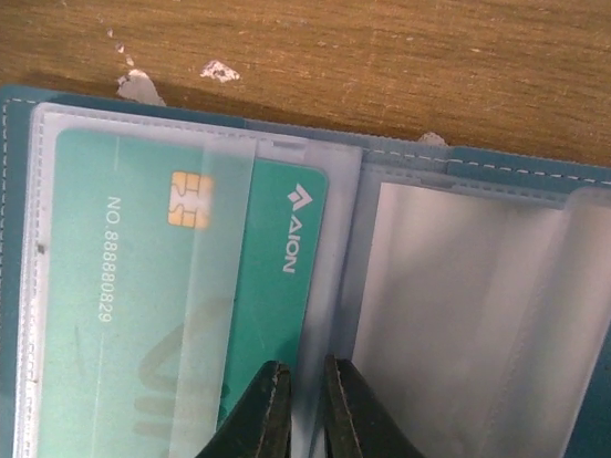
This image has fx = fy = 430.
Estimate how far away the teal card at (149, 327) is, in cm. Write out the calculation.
True span: about 5.3 cm
Opposite edges: (47, 311), (295, 350)
Span in the image = sqrt((295 - 47)^2 + (350 - 311)^2) = 251 px
Distance from the camera = focal length * true span / span in the image = 430 * 5.3 / 251 = 9.1 cm
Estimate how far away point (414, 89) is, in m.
0.089
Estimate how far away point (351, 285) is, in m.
0.089
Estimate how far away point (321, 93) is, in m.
0.092
